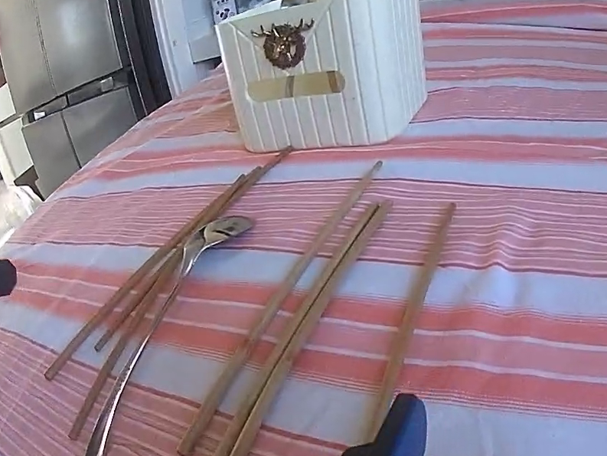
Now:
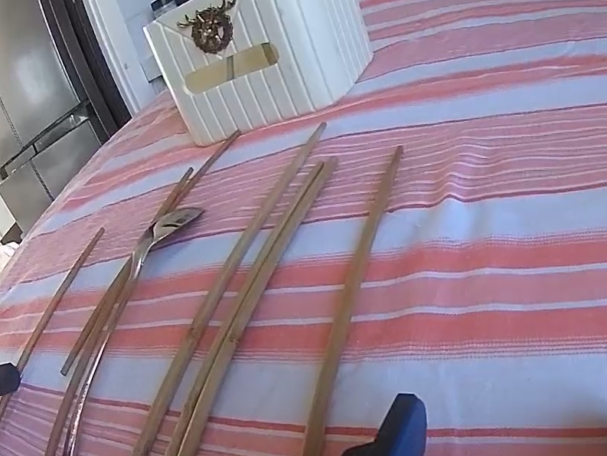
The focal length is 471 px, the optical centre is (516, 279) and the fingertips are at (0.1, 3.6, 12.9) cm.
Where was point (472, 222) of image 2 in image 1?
[515, 291]
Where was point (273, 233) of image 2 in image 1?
[329, 264]
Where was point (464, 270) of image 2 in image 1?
[506, 335]
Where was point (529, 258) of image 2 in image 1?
[561, 333]
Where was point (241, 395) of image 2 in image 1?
[293, 410]
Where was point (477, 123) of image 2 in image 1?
[524, 193]
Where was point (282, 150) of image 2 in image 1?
[337, 179]
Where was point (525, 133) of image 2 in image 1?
[566, 212]
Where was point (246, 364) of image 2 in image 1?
[299, 383]
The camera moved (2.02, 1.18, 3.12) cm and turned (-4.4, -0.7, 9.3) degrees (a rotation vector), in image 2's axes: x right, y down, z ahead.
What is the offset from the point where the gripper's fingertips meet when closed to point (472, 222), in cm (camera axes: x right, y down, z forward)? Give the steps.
Match in image 1: (515, 291)
Lens distortion: small
Without the rotation = (515, 291) rotated by (4.4, 0.7, -9.3) degrees = (520, 255)
Shift in x = 520 − 472 = 48 px
Pixels from centre = 520 − 516 = 4 px
Depth = (focal length × move right − pixels from centre × move ahead) ÷ shift = (471 × 2.02 − 4 × 3.12) ÷ 48 = (951.42 − 12.48) ÷ 48 = 938.94 ÷ 48 = 19.6 cm
Right of the camera = (x − centre x) × depth ÷ focal length = (472 − 516) × 19.6 ÷ 471 = -1.8 cm
Down from the camera = (y − centre y) × depth ÷ focal length = (222 − 279) × 19.6 ÷ 471 = -2.4 cm
From the fingertips = (right, down, depth) − fingertips = (-1.8, -2.4, 19.6) − (0.1, 3.6, 12.9) = (-1.9, -6.0, 6.7) cm
Would the fingertips close on that exact spot? no
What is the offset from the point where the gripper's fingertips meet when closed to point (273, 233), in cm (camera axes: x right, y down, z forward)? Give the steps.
Match in image 1: (329, 264)
Lens distortion: too large to triangulate
Depth ≈ 20.6 cm
Right of the camera ≈ -11.7 cm
Down from the camera ≈ -2.2 cm
From the fingertips = (right, down, depth) − fingertips = (-11.7, -2.2, 20.6) − (0.1, 3.6, 12.9) = (-11.8, -5.8, 7.7) cm
Would the fingertips close on that exact spot? no
